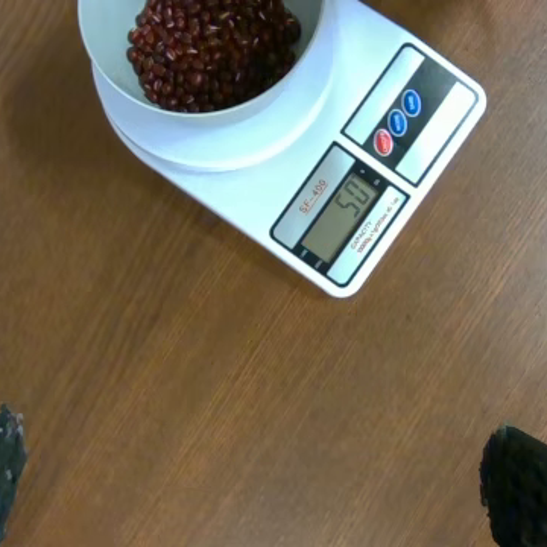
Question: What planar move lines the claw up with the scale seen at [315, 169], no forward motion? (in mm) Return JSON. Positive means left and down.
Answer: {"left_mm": -32, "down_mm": 0}

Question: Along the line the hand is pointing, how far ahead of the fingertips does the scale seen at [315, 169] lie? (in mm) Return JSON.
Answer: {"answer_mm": 216}

